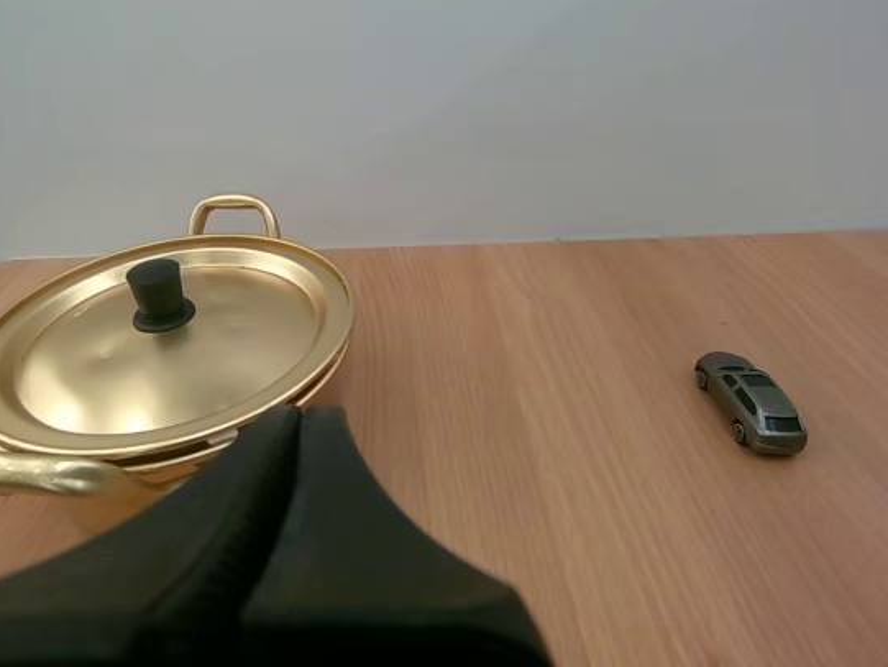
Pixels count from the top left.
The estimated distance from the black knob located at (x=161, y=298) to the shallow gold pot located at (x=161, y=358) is 2.7cm.
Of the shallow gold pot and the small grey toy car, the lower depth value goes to the shallow gold pot.
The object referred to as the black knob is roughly 3.2cm long.
